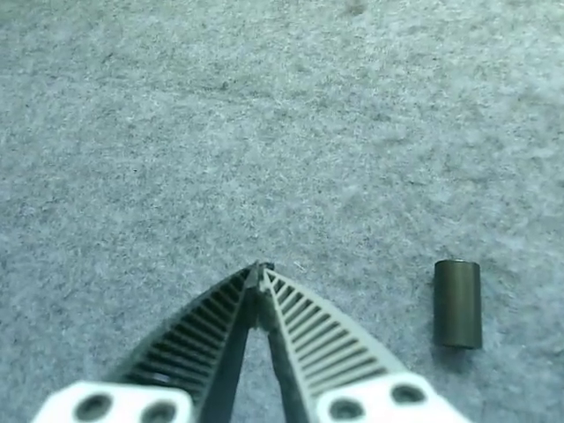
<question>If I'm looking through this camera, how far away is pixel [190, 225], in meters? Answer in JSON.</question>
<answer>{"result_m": 0.21}</answer>
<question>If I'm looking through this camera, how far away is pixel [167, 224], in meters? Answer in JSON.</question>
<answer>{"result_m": 0.21}</answer>
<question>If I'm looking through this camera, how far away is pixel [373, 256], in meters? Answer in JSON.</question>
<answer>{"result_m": 0.18}</answer>
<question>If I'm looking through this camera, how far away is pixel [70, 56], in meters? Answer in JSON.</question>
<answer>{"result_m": 0.27}</answer>
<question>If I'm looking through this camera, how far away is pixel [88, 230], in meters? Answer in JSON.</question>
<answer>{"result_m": 0.22}</answer>
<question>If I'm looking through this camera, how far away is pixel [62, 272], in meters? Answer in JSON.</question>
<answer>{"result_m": 0.21}</answer>
